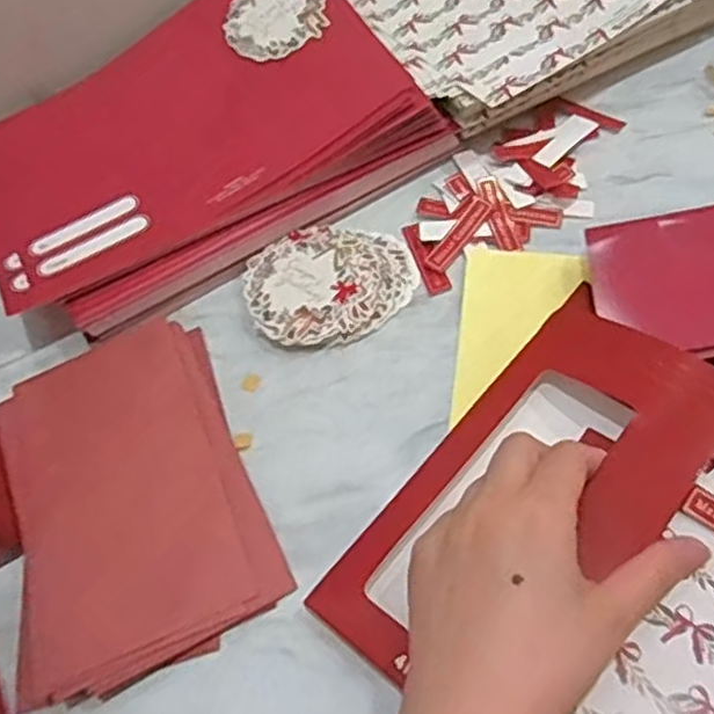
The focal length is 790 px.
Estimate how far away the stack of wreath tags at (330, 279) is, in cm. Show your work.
Opposite edges: (242, 281), (420, 281)
True size ~ 10.9 cm
Apparent size = 420 - 242 = 178 px
Depth = focal length * true size / apparent size = 790 * 10.9 / 178 = 48.4 cm
